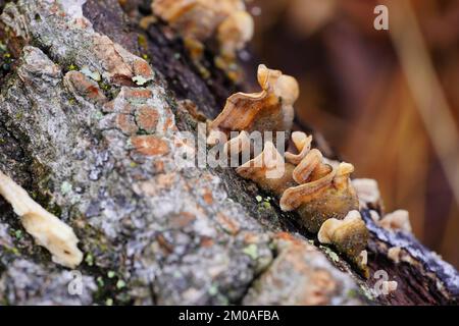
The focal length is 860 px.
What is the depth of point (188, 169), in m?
0.147
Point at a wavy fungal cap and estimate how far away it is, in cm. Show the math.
Pixel: (261, 105)
Endpoints: (211, 128), (297, 87)
Apparent size = √((297 − 211)² + (128 − 87)²) = 95 px
Physical size ≈ 1.9 cm
Distance from the camera = focal length × physical size / apparent size = 860 × 1.9 / 95 = 17.2 cm
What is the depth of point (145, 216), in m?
0.142
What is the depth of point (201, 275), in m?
0.137
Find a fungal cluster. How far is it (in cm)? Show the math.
Pixel: (295, 165)
Endpoints: (238, 94), (364, 269)
Apparent size = √((364 − 238)² + (269 − 94)²) = 216 px
Physical size ≈ 4.0 cm
Distance from the camera = focal length × physical size / apparent size = 860 × 4.0 / 216 = 15.9 cm
